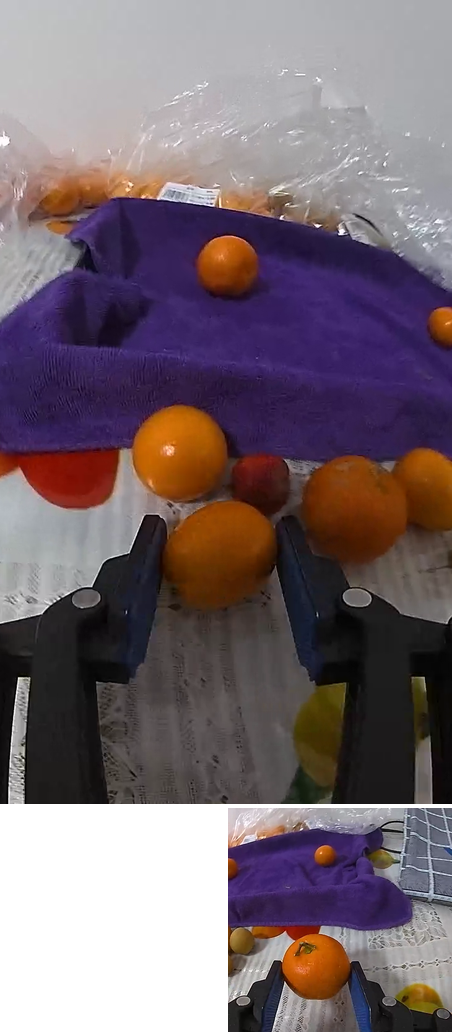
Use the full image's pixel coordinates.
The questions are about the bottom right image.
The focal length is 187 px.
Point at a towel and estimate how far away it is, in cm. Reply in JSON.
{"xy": [282, 894], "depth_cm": 18.4}
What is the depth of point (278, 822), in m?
0.419
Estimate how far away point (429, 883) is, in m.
0.169
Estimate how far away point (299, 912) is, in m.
0.190
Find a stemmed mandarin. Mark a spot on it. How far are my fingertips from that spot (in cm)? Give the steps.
Where the fingertips would meet: at (317, 970), depth ~ 12.9 cm
Stemmed mandarin: at (316, 966), depth ~ 9.8 cm
Forward = object depth - fingertip depth = 9.8 - 12.9 = -3.1 cm
Right of the fingertips ~ -0.1 cm
Down from the fingertips ~ -1.1 cm
Straight-line distance = sqrt(forward**2 + right**2 + down**2) = sqrt((-3.1)**2 + (-0.1)**2 + (-1.1)**2) = 3.3 cm
